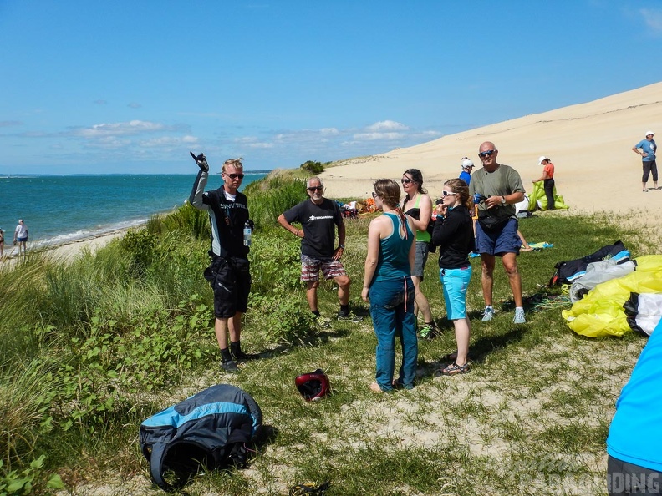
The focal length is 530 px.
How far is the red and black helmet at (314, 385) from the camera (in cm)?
448.8
